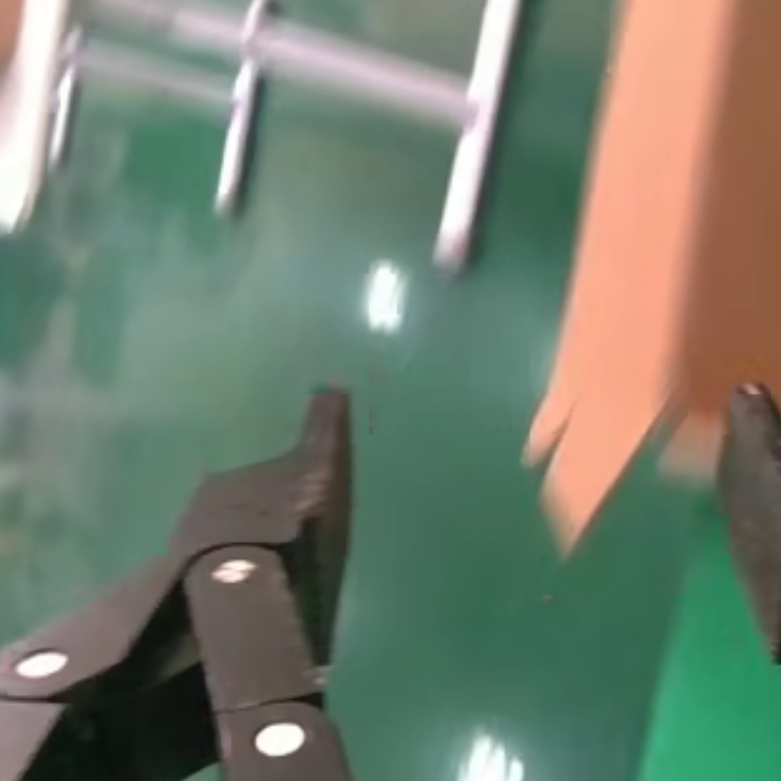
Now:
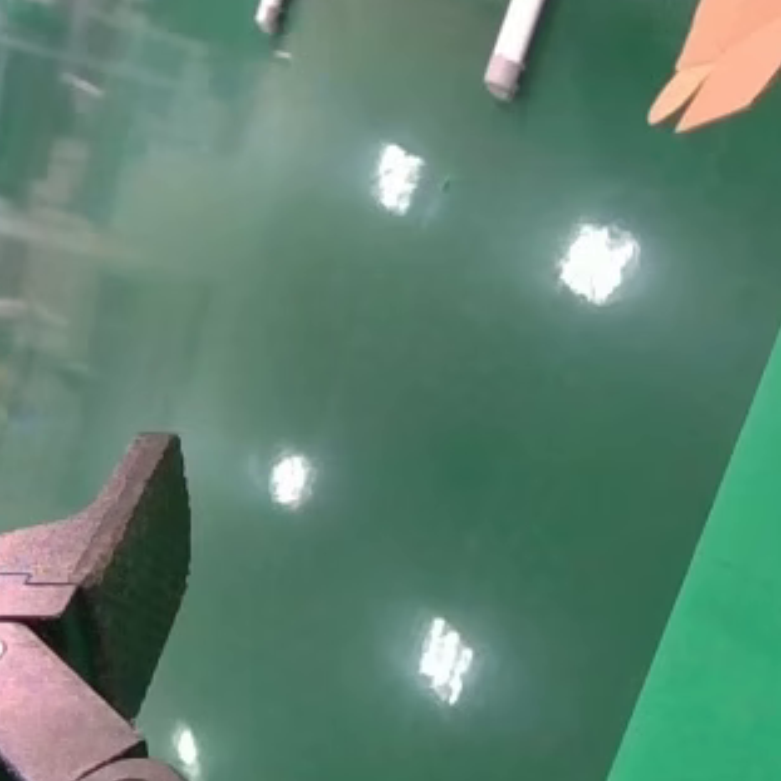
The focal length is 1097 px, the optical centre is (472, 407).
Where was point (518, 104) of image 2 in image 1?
[471, 269]
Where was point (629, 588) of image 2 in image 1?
[638, 752]
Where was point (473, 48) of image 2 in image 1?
[424, 217]
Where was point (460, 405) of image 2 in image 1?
[453, 569]
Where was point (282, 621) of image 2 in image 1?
out of view
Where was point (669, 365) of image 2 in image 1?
[649, 520]
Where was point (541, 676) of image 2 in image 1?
out of view
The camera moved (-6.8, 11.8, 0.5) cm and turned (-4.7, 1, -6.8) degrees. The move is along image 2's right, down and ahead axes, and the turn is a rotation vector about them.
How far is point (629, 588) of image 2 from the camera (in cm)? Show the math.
In image 1: (638, 752)
Lens distortion: small
Corrected for the turn = (638, 752) rotated by (4.7, -1, 6.8) degrees = (579, 670)
Disparity in y = 670 - 588 = 82 px
Pixels from centre = 670 - 407 = 263 px
Depth = (focal length * move down - pixels from centre * move ahead) / disparity = (1097 * 11.8 - 263 * 0.5) / 82 = (12944.6 - 131.5) / 82 = 12813.1 / 82 = 156.3 cm
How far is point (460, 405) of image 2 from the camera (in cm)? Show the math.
In image 1: (453, 569)
Lens distortion: small
Corrected for the turn = (453, 569) rotated by (4.7, -1, 6.8) degrees = (421, 474)
Disparity in y = 474 - 405 = 69 px
Pixels from centre = 474 - 407 = 67 px
Depth = (focal length * move down - pixels from centre * move ahead) / disparity = (1097 * 11.8 - 67 * 0.5) / 69 = (12944.6 - 33.5) / 69 = 12911.1 / 69 = 187.1 cm
